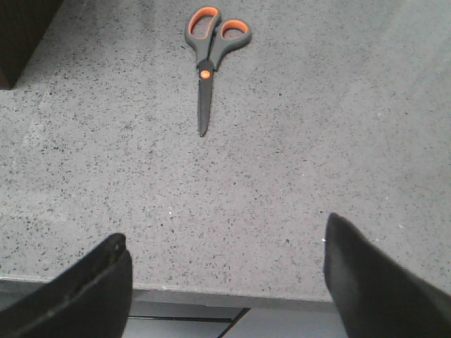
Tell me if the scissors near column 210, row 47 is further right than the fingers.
Nope
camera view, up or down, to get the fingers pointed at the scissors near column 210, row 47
Up
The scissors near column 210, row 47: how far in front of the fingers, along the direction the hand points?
32.9 cm
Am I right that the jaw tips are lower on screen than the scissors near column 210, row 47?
Yep
